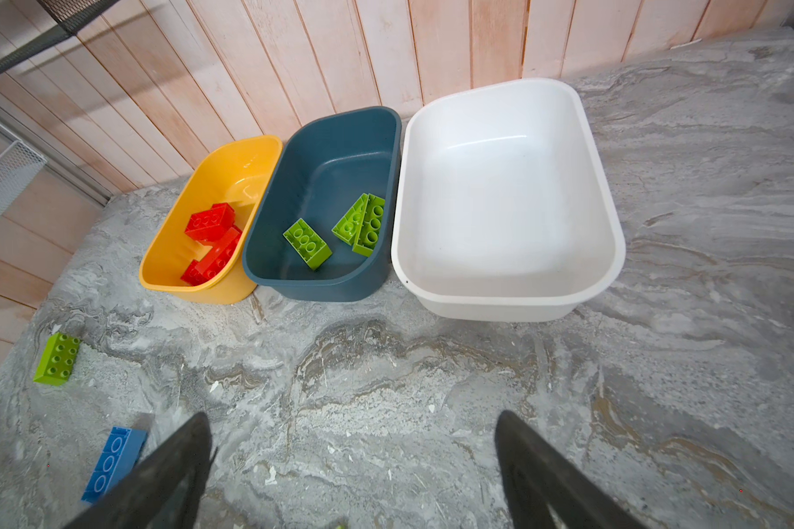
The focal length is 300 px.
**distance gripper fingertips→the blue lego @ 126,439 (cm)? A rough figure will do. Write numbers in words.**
thirty-six centimetres

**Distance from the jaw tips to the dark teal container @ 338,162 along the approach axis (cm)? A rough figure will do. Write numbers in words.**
forty-one centimetres

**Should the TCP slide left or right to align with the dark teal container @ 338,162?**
left

